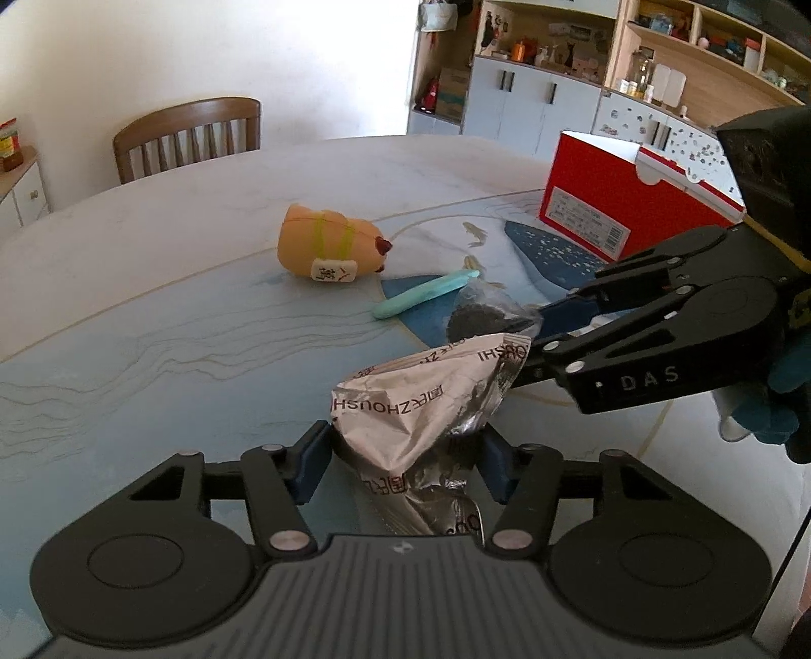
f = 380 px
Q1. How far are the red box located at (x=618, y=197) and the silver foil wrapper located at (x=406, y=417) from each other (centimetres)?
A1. 33.0

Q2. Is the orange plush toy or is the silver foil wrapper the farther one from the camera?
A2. orange plush toy

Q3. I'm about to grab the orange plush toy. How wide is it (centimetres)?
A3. 4.6

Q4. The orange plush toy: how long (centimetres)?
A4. 7.3

